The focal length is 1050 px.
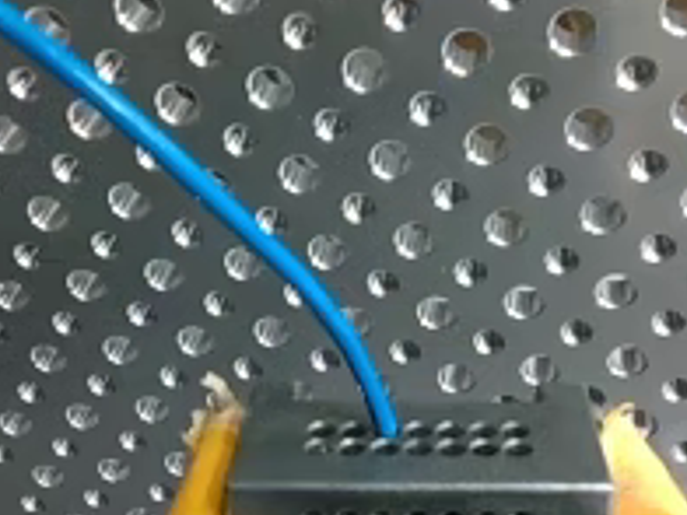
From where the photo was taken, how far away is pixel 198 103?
0.218 meters

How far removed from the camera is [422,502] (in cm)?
11.1

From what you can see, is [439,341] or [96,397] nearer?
[439,341]

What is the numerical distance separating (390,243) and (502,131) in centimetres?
3.6

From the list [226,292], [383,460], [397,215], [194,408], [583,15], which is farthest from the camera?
[194,408]

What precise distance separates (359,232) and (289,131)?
0.090ft

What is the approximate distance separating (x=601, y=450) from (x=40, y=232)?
6.42 inches

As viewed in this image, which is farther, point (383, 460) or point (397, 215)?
point (397, 215)

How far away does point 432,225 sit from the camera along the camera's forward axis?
224mm

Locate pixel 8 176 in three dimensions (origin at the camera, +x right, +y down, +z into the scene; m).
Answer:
(-0.073, -0.017, 0.236)

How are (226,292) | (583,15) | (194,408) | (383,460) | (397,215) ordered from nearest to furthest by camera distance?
(383,460)
(583,15)
(397,215)
(226,292)
(194,408)

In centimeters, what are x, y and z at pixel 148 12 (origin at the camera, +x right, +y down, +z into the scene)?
(-3.8, -4.8, 21.2)

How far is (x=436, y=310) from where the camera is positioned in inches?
9.45

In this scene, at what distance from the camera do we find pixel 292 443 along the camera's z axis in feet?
0.392

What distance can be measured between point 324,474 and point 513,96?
0.367 feet

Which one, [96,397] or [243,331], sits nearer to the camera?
[243,331]

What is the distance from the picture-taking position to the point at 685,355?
23.2 centimetres

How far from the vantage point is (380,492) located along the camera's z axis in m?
0.111

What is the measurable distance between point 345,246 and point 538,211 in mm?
43

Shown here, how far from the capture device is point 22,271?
0.251m

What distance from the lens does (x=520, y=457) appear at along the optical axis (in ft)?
0.375

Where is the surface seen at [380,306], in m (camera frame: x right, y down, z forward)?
(0.008, 0.011, 0.239)
